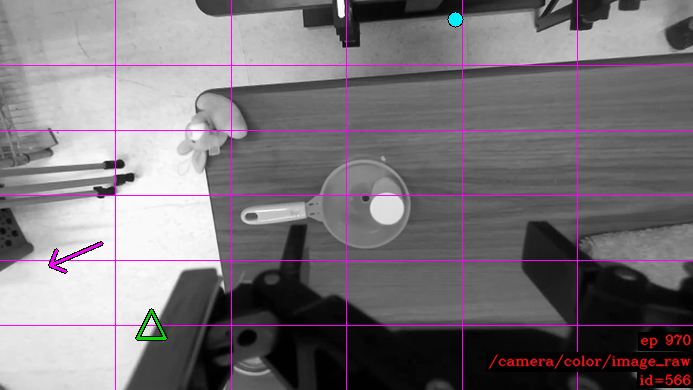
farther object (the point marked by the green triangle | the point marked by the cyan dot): the point marked by the green triangle
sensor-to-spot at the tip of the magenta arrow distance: 55.1 inches
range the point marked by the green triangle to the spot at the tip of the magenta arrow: 15.8 inches
